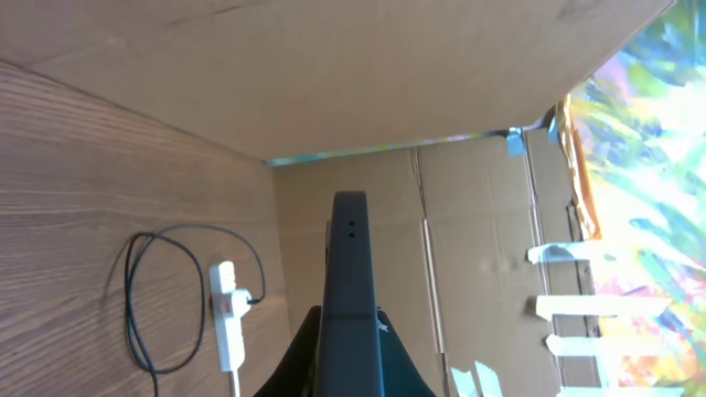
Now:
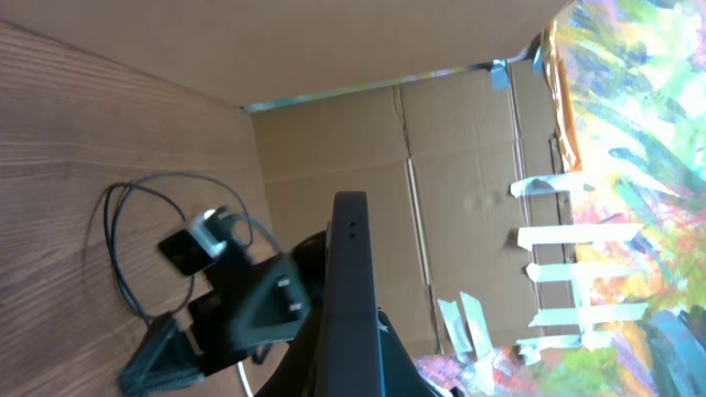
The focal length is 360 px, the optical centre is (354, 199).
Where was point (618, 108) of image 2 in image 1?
[636, 179]
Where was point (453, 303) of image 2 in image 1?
[468, 373]
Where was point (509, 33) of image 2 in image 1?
[524, 105]
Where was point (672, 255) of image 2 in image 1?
[705, 335]
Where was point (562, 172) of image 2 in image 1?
[581, 240]
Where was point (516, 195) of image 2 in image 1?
[534, 262]
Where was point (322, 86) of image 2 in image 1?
[343, 146]
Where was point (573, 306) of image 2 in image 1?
[598, 385]
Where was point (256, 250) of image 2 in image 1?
[268, 304]
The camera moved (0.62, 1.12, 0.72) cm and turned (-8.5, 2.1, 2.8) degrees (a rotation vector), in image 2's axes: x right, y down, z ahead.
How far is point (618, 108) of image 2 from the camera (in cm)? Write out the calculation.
Match in image 1: (636, 179)
Lens distortion: small
With the camera's turn undone = (636, 179) rotated by (8.5, -2.1, -2.8) degrees = (619, 112)
Shift in y = 112 − 108 = 4 px, too small to triangulate
Depth ≈ 95.3 cm
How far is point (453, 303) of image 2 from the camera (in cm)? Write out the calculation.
Match in image 1: (468, 373)
Lens distortion: small
With the camera's turn undone = (468, 373) rotated by (8.5, -2.1, -2.8) degrees = (454, 305)
Shift in y = 305 − 303 = 2 px, too small to triangulate
Depth ≈ 104.0 cm
